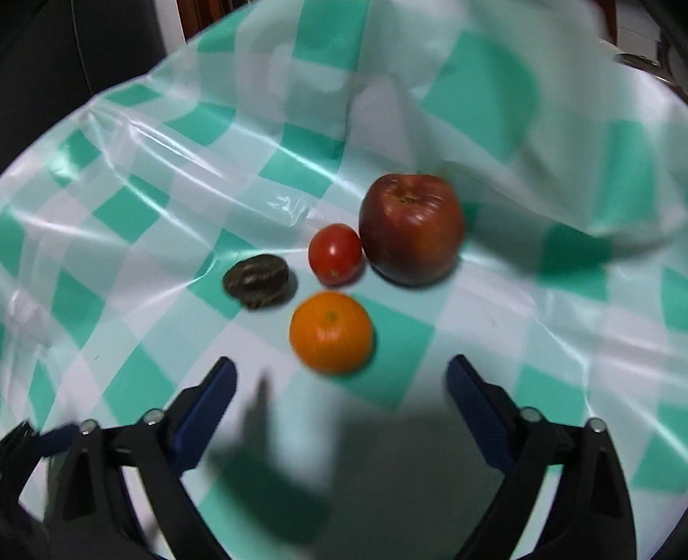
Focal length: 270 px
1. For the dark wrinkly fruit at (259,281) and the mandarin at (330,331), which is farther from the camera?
dark wrinkly fruit
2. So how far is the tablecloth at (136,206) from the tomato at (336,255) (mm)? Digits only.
171
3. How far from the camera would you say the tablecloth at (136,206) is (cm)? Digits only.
16.9
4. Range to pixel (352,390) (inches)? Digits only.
5.2
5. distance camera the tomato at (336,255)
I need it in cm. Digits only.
15.8
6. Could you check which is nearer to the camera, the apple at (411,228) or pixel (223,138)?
apple at (411,228)
